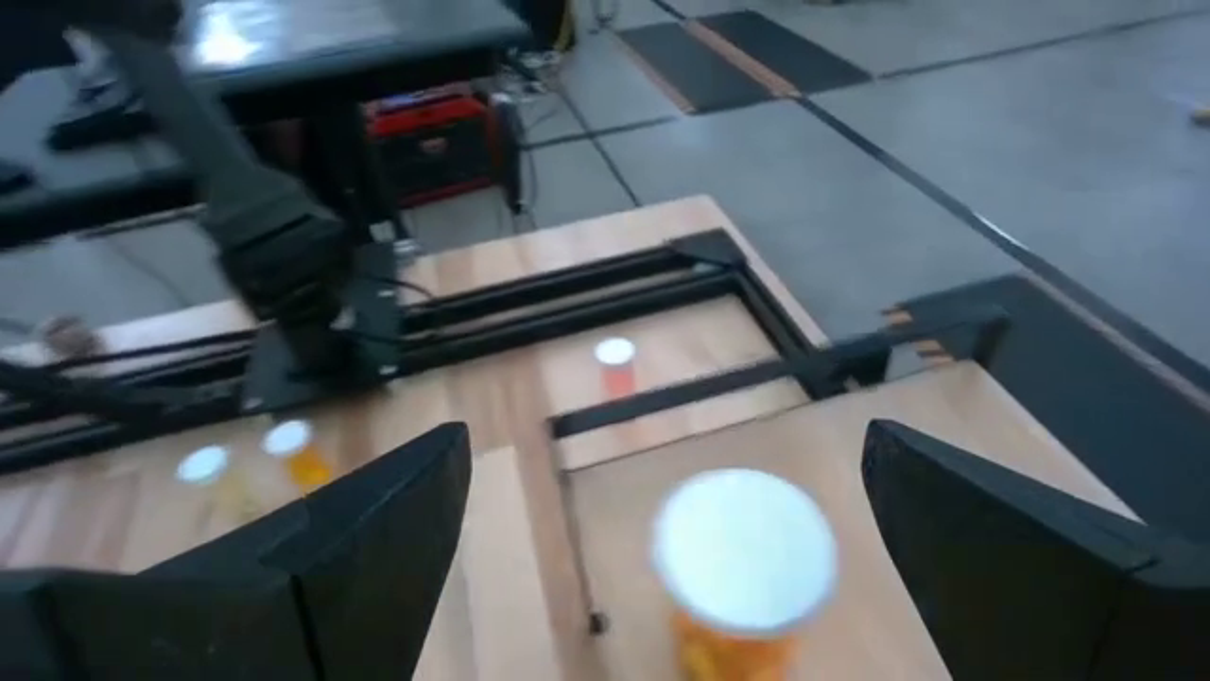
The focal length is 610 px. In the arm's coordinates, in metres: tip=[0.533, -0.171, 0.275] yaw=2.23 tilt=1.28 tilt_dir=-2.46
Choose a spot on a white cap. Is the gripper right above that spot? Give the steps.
White cap: pixel (745, 545)
Where the gripper would land: (680, 623)
Gap right in the picture: about 0.018 m
Gap up in the picture: about 0.017 m
Picture right, in the arm's axes = (cos(yaw), sin(yaw)) = (cos(2.23), sin(2.23)) = (-0.612, 0.790)
Picture up, in the arm's axes = (-sin(yaw), cos(yaw)) = (-0.790, -0.612)
Move = gap right * picture right + gap up * picture up = 0.018 * (-0.612, 0.790) + 0.017 * (-0.790, -0.612) = (-0.024, 0.004) m
Goal = tip + move = (0.533, -0.171) + (-0.024, 0.004) = (0.509, -0.167) m
Length of the move = sqrt((-0.024)^2 + 0.004^2) = 0.024 m
Lined up (within 0.02 m)? 0.024 >= 0.02, so no
